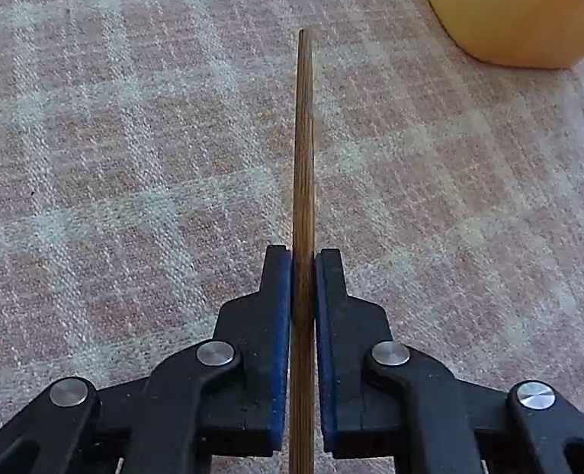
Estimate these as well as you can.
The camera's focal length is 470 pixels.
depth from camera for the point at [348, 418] 7.5 cm
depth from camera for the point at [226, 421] 7.2 cm
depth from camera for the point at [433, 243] 19.1 cm
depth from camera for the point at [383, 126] 20.2 cm
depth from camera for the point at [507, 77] 23.8 cm
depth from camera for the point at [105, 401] 7.7 cm
